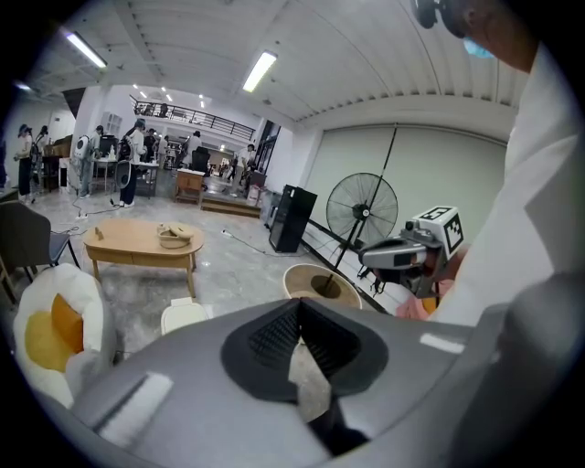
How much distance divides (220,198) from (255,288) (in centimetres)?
277.1

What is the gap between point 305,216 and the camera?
217.9 cm

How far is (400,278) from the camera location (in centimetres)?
20.5

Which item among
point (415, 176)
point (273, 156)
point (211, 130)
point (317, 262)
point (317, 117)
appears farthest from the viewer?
point (211, 130)

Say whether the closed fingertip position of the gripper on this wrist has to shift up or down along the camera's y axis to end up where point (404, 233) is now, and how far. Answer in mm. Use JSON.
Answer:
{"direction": "up", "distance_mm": 53}

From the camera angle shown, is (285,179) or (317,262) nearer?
(317,262)

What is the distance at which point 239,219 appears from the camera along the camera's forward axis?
2.986 m

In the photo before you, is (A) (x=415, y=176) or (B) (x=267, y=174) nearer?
(A) (x=415, y=176)

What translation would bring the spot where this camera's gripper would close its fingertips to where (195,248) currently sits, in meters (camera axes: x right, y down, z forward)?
(-0.735, 0.055, 0.743)

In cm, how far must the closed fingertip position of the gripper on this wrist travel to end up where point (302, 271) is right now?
112.3

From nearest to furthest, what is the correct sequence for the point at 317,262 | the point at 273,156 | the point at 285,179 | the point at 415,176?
the point at 415,176 < the point at 317,262 < the point at 285,179 < the point at 273,156

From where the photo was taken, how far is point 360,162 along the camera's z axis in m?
2.136

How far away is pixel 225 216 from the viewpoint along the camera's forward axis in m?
2.883

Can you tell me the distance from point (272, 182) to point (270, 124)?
13.137 ft

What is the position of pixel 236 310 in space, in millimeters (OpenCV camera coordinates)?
(-502, 647, 1004)

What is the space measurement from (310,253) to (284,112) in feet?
12.179

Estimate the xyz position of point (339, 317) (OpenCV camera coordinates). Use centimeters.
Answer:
(2.5, 4.8, 6.9)

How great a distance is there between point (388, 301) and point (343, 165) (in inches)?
94.60

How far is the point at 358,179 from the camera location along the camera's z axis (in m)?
1.280

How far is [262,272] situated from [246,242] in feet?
2.421

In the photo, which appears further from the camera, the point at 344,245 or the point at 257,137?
the point at 257,137

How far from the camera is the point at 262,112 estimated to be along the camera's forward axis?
9.568 feet

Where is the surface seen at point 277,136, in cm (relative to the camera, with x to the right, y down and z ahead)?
(-73.9, -378.9, 469.4)

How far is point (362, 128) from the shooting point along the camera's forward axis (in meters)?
2.063

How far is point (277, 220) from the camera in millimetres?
2259

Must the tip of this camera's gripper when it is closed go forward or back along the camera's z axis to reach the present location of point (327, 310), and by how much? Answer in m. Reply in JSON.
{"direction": "back", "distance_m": 0.030}

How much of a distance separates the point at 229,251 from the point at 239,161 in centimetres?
298.6
